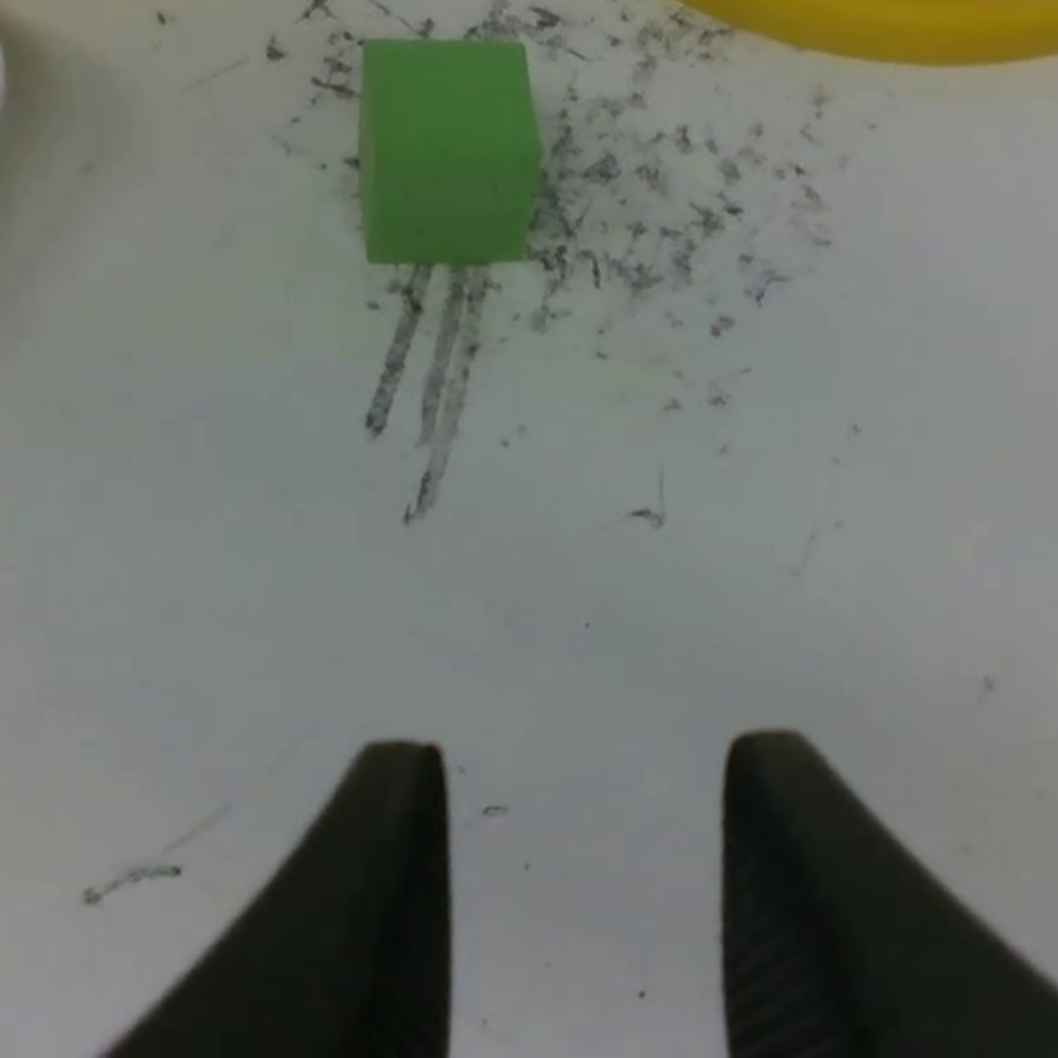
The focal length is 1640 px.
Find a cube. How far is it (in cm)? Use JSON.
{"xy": [452, 149], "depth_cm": 33.4}
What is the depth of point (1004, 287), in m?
0.377
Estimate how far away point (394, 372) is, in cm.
34.3
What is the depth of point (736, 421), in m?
0.347
